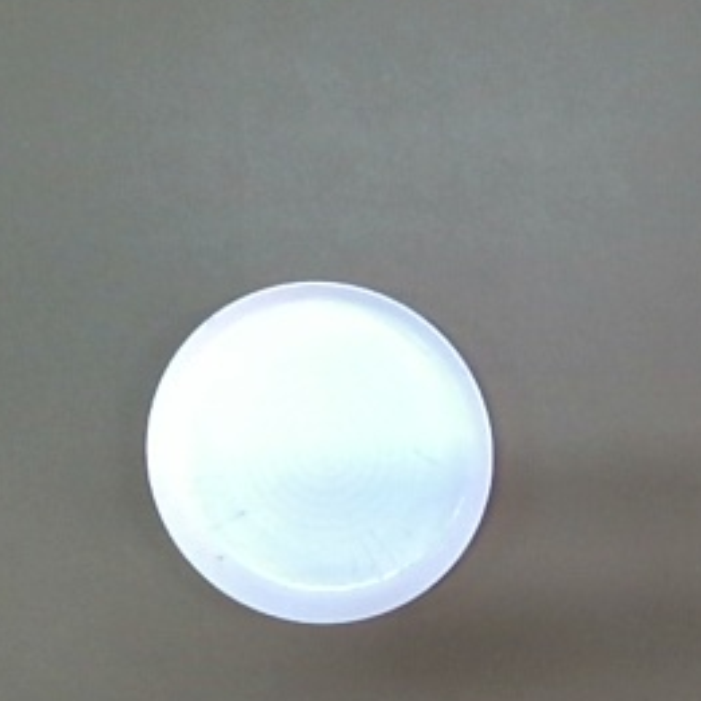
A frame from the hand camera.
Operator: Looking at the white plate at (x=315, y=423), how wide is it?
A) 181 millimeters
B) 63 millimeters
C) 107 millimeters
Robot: A) 181 millimeters
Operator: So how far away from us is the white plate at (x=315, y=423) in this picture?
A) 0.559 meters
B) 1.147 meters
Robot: A) 0.559 meters
